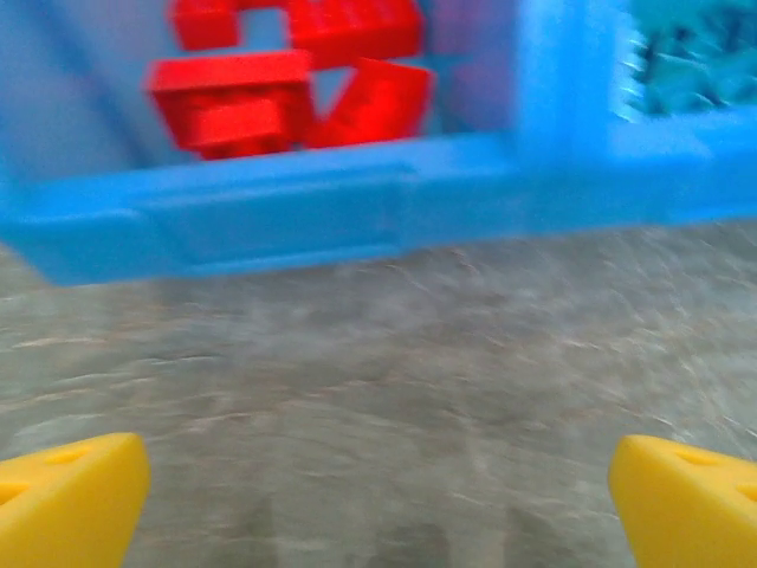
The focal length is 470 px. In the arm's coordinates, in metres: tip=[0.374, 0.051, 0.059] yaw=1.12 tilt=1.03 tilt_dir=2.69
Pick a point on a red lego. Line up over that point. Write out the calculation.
Red lego: at (206, 24)
Where the gripper would land: (380, 495)
Offset right in the picture ≈ -0.087 m
Offset up in the picture ≈ 0.216 m
Picture right, in the arm's axes = (cos(yaw), sin(yaw)) = (cos(1.12), sin(1.12)) = (0.436, 0.900)
Picture up, in the arm's axes = (-sin(yaw), cos(yaw)) = (-0.900, 0.436)
Move = offset right × picture right + offset up × picture up = -0.087 × (0.436, 0.900) + 0.216 × (-0.900, 0.436) = (-0.232, 0.016) m
Goal = tip + move = (0.374, 0.051) + (-0.232, 0.016) = (0.142, 0.067) m
Length of the move = √((-0.232)² + 0.016²) = 0.233 m
Lined up before the move (within 0.02 m)? 0.233 ≥ 0.02, so no
